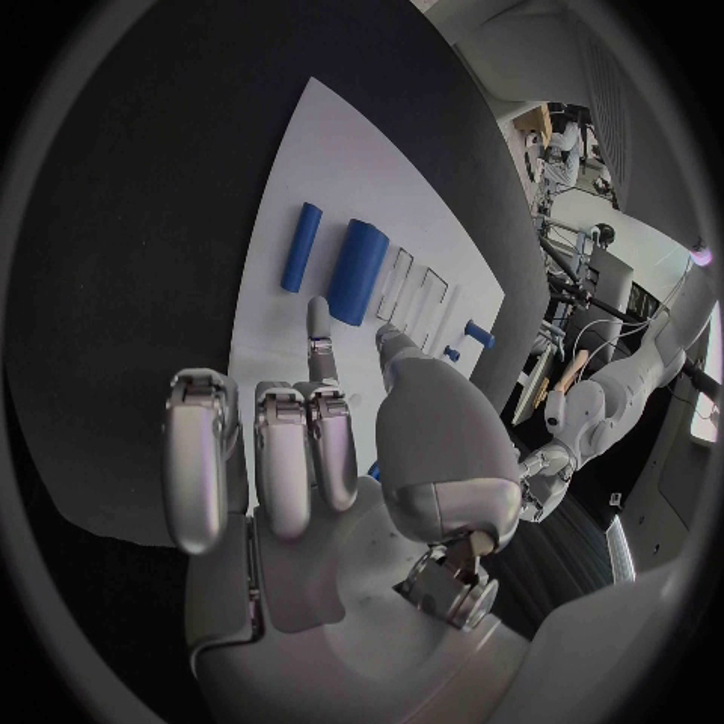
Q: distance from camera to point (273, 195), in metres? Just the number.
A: 0.114
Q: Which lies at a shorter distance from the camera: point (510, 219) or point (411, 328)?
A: point (411, 328)
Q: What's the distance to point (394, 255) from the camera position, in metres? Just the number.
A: 0.176
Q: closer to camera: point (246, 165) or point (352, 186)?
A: point (246, 165)
